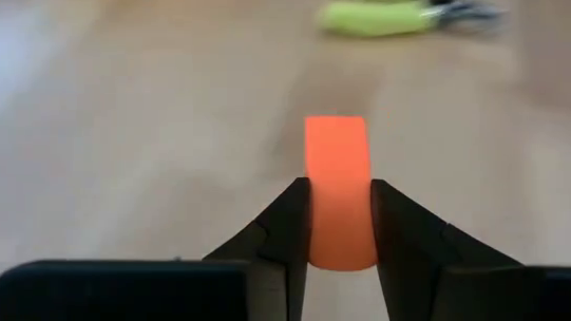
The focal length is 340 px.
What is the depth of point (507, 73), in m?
0.239
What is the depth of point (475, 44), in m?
0.254
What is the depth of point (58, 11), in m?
0.236
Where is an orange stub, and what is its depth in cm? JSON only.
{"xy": [337, 146], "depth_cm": 10.6}
